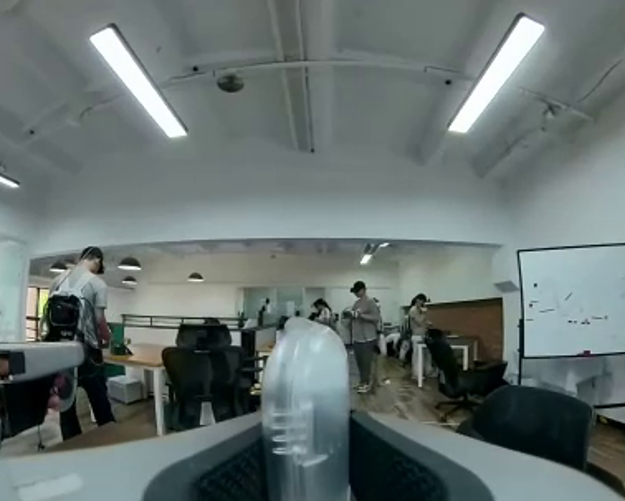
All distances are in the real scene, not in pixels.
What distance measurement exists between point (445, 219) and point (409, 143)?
1130 mm

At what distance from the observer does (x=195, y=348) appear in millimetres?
1313

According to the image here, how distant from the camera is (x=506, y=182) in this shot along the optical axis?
298.6 centimetres

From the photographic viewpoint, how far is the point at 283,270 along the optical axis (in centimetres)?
560.9

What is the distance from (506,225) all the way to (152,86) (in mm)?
4196

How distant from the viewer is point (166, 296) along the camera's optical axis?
5595mm

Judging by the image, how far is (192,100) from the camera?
8.355 ft

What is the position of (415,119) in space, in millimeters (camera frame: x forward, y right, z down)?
(2752, 1197, -1592)

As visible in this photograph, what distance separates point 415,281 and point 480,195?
316.1 centimetres

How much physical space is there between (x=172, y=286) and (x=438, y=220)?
5.79m

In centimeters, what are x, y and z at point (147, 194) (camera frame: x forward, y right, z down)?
(331.9, -236.7, -87.3)

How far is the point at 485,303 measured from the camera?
3.56 meters

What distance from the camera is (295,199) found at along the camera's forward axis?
321.1 cm

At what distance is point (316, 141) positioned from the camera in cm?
317.0

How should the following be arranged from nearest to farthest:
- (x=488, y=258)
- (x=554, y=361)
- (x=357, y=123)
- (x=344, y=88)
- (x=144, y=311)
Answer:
1. (x=554, y=361)
2. (x=344, y=88)
3. (x=357, y=123)
4. (x=488, y=258)
5. (x=144, y=311)

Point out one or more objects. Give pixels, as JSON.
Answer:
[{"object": "calculator", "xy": [303, 440]}]

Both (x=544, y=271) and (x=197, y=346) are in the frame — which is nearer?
(x=197, y=346)

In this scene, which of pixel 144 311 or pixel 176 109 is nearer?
pixel 176 109
